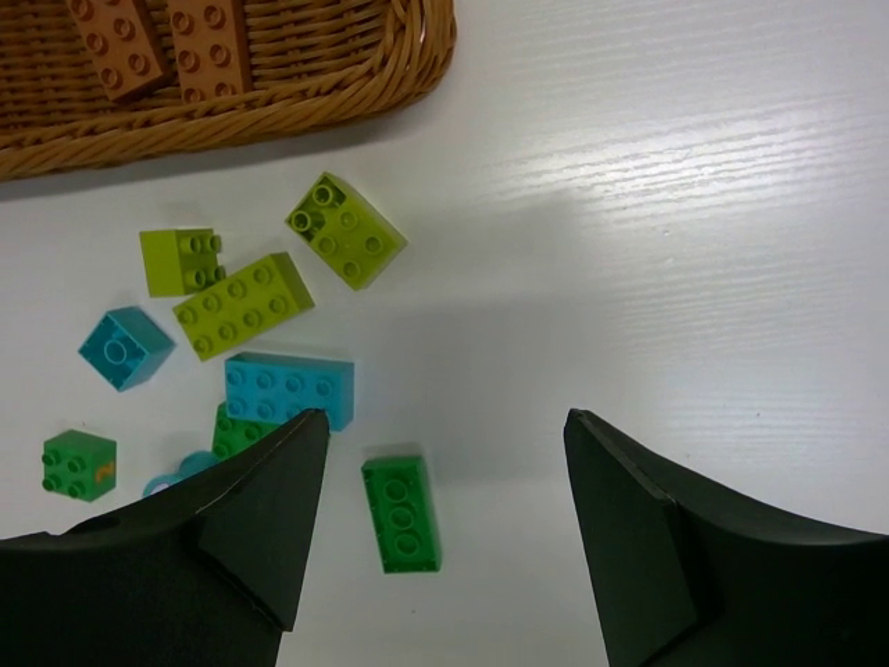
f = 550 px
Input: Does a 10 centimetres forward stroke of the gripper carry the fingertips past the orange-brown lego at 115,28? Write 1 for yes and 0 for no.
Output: 0
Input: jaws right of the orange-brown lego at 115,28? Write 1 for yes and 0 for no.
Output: 1
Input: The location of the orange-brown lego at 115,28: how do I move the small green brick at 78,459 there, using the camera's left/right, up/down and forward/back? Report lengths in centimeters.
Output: 5.8 right; 20.9 up; 5.9 back
